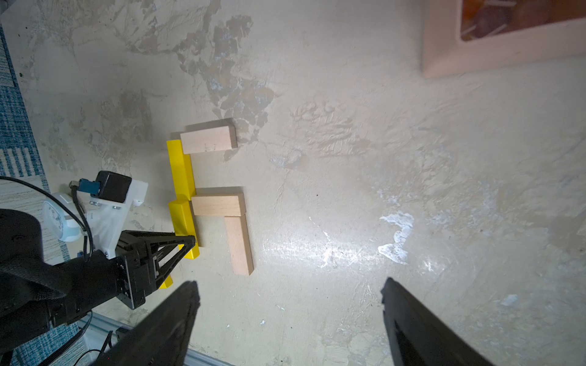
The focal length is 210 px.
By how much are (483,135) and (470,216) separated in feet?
0.250

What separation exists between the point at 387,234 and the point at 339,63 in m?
0.192

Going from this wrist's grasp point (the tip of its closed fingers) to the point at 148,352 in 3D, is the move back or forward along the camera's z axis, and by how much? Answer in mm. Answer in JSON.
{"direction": "back", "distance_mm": 30}

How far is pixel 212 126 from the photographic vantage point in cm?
30.1

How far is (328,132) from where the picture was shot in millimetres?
246

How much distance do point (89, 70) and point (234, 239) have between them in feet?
1.297

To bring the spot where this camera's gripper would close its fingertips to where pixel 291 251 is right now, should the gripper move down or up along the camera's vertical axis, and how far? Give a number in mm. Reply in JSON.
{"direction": "down", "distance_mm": 42}

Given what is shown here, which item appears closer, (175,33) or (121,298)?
(121,298)

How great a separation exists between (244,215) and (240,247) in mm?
44

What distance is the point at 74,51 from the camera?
377 millimetres

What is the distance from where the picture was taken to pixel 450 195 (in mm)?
215

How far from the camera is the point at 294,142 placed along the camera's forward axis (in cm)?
26.3

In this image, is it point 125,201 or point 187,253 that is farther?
point 187,253

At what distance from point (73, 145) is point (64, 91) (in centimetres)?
9.8

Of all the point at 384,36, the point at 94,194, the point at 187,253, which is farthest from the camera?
the point at 187,253

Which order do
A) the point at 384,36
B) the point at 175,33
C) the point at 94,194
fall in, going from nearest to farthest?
the point at 384,36 < the point at 94,194 < the point at 175,33

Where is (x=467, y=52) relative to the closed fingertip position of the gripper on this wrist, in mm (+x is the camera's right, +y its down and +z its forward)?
(111, -127, 34)

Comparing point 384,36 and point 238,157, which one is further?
point 238,157

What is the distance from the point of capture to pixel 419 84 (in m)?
0.208

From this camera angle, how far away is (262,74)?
262 mm

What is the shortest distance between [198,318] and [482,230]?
1.479 feet

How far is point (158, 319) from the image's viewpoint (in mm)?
72

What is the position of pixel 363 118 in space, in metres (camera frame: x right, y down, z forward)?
(0.083, -0.066, 0.231)

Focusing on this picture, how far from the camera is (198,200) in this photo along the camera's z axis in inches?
12.47

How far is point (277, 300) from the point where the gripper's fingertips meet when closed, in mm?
251

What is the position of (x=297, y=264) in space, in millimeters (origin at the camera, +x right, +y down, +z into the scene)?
(11, 111, 292)

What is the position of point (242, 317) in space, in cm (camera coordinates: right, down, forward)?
(-7.9, 21.4, 34.5)
